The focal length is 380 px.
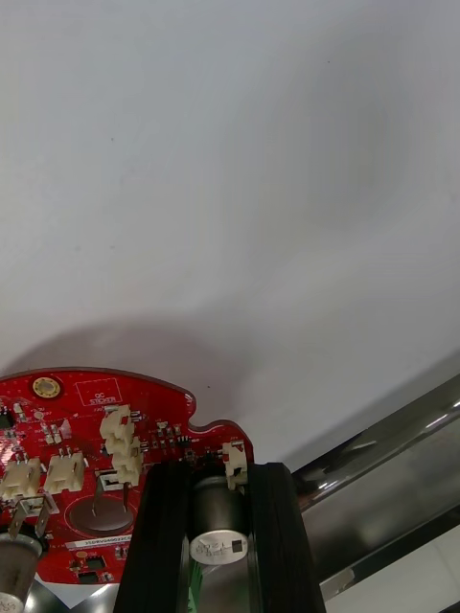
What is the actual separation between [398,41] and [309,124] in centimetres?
2.9

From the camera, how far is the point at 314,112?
9.4 cm

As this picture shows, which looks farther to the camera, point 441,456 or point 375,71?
point 441,456

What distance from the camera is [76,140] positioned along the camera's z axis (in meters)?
0.088

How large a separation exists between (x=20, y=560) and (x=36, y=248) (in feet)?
0.276

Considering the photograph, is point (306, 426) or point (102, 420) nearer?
point (102, 420)

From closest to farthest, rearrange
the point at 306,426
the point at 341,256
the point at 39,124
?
the point at 39,124
the point at 341,256
the point at 306,426

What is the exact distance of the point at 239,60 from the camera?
0.287 ft

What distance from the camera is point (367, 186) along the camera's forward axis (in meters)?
0.104

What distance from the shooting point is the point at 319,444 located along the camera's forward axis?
0.451 feet

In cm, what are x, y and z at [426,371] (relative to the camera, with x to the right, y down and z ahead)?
(7.3, 2.6, 13.3)

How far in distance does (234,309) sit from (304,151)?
0.155 ft

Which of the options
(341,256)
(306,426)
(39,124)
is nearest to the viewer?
(39,124)

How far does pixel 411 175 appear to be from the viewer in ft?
0.344

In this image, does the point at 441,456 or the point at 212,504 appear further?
the point at 441,456

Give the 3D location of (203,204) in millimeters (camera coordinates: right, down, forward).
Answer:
(-5, -24, 98)

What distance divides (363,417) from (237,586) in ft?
0.244

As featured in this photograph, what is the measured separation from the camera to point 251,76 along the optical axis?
0.293 feet

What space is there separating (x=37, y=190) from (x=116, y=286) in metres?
0.031

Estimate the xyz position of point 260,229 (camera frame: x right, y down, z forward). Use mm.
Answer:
(11, -19, 103)

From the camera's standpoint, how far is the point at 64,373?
3.53 inches

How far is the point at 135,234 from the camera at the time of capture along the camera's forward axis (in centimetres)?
9.8
